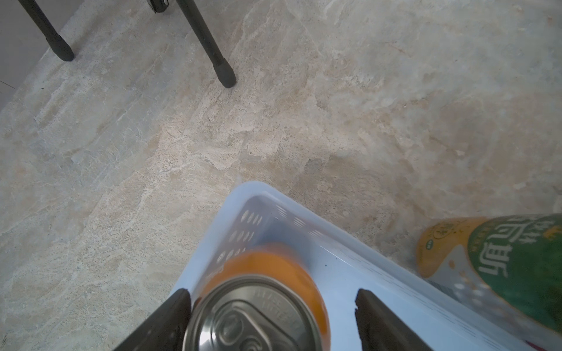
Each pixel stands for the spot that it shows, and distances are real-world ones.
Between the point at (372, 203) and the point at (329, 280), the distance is 0.080 m.
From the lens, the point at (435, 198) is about 0.187 m away.
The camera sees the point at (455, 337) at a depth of 0.163 m.
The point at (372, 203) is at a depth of 0.193 m.
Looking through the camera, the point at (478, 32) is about 0.211 m away.
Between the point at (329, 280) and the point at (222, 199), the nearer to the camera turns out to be the point at (329, 280).
